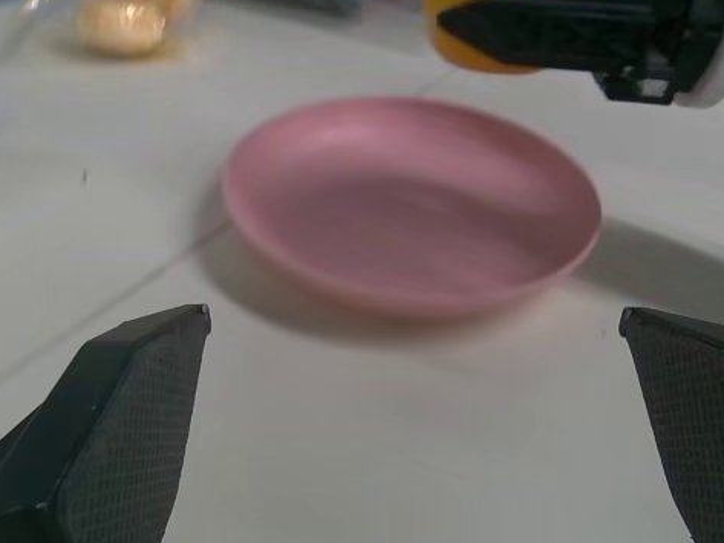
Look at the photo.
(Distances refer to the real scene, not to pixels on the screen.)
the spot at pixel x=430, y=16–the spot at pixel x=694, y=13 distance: 93mm
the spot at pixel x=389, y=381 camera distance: 229mm
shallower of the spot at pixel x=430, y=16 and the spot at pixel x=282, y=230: the spot at pixel x=430, y=16
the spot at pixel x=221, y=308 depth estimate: 256mm
